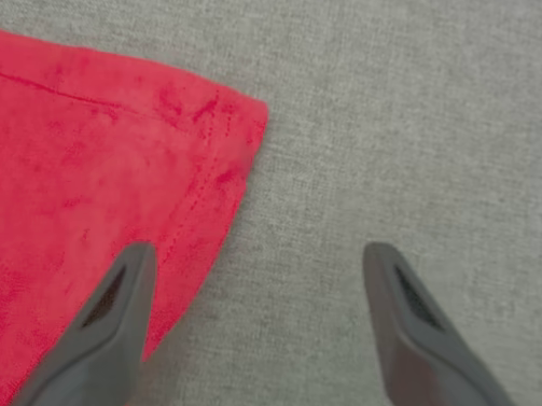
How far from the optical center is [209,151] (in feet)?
0.551

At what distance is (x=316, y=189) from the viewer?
0.175 m

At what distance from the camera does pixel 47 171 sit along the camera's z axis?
0.531 ft

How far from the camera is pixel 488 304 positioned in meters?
0.174

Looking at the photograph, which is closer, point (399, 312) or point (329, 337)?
point (399, 312)

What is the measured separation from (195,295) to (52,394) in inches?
3.61

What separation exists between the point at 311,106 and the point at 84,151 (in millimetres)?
76

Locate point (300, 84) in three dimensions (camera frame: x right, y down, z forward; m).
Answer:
(0.009, -0.040, 0.184)

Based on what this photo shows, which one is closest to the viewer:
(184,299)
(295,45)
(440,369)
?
(440,369)

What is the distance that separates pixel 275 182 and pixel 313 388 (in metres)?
0.066

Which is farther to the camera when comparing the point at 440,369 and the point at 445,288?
the point at 445,288

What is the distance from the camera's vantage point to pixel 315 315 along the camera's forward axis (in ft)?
0.543

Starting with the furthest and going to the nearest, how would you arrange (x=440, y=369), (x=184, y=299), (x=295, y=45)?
(x=295, y=45) > (x=184, y=299) > (x=440, y=369)

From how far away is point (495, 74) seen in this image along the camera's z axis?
0.645 feet

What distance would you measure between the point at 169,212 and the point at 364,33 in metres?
0.095

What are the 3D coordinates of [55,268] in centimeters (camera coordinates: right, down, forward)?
(-6.5, 2.0, 15.5)

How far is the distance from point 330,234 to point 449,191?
4.5 cm

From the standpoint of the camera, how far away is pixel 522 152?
190mm

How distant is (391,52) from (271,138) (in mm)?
56

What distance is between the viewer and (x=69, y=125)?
6.54 inches

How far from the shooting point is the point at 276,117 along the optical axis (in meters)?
0.179

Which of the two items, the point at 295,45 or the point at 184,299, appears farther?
the point at 295,45

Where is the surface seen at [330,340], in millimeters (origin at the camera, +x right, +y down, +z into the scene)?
(18, 43, 164)
